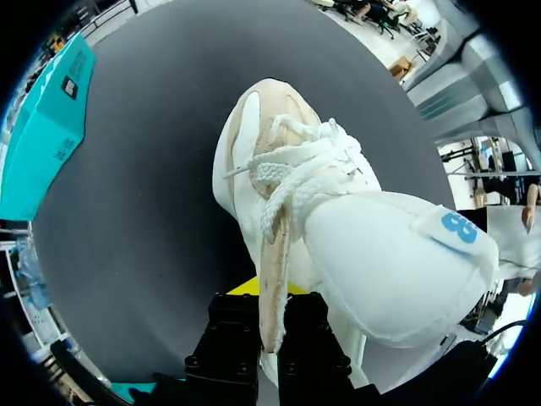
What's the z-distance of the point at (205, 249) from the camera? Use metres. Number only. 0.187
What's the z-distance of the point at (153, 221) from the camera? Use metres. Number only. 0.180
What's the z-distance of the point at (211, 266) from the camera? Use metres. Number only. 0.187
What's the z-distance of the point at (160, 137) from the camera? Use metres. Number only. 0.187
